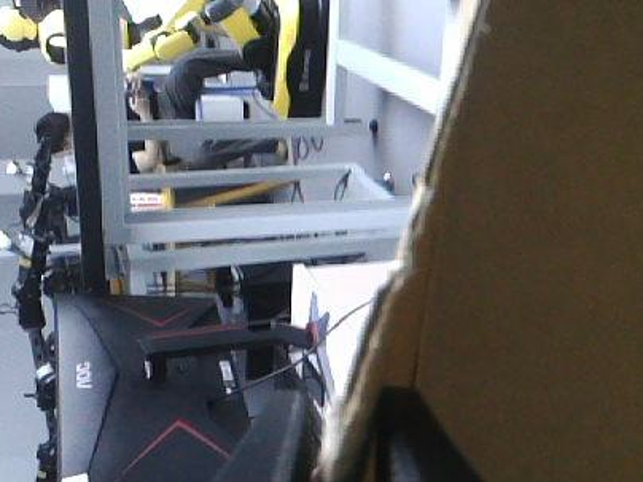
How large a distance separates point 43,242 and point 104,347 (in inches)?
18.56

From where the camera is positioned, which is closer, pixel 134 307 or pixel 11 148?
pixel 134 307

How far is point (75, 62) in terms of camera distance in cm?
170.6

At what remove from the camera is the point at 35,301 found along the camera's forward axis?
2170 millimetres

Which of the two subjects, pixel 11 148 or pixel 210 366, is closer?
pixel 210 366

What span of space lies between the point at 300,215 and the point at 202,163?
146.7 centimetres

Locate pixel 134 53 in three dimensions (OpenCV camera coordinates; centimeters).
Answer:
(-84.1, -84.7, 357.6)

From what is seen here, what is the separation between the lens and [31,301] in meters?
2.164

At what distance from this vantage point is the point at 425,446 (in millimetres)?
96

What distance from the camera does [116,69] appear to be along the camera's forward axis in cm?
179.0

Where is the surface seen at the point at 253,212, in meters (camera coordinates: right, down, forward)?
(-0.183, -0.078, 2.135)

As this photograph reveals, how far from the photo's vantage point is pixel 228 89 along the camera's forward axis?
4.142 m

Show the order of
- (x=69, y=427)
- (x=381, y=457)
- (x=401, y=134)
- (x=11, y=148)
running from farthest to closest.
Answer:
(x=11, y=148) → (x=401, y=134) → (x=69, y=427) → (x=381, y=457)

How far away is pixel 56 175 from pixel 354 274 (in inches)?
52.36

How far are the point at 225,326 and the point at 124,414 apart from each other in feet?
0.958

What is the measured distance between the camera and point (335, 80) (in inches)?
133.43

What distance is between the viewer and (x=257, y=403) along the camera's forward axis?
2.158m

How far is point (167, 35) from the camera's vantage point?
3578 millimetres

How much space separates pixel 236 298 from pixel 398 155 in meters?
0.819

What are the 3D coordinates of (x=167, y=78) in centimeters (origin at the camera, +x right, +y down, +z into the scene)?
(-71.5, -75.9, 369.4)

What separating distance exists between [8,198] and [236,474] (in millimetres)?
5892

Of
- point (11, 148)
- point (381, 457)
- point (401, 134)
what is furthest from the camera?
point (11, 148)

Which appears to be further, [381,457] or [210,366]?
[210,366]
